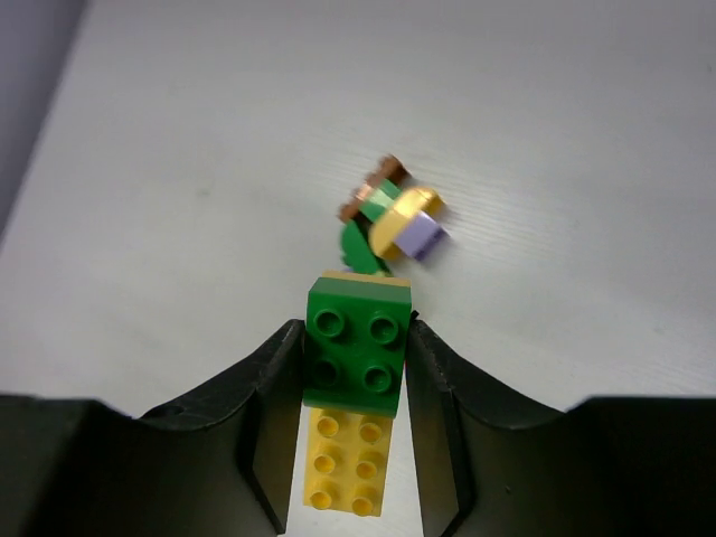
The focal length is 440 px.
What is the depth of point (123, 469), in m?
0.041
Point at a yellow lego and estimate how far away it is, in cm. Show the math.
Location: (349, 444)
Endpoints: (306, 457), (386, 467)
Apparent size = √((386 − 306)² + (467 − 457)²) = 81 px
Physical size ≈ 3.0 cm
Distance from the camera = focal length × physical size / apparent size = 440 × 3.0 / 81 = 16.3 cm
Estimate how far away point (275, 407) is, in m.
0.093
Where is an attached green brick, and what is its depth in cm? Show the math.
Location: (356, 319)
Endpoints: (346, 410), (362, 282)
Apparent size = √((362 − 346)² + (410 − 282)²) = 129 px
Physical size ≈ 4.2 cm
Distance from the camera = focal length × physical size / apparent size = 440 × 4.2 / 129 = 14.3 cm
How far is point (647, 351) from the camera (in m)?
0.274
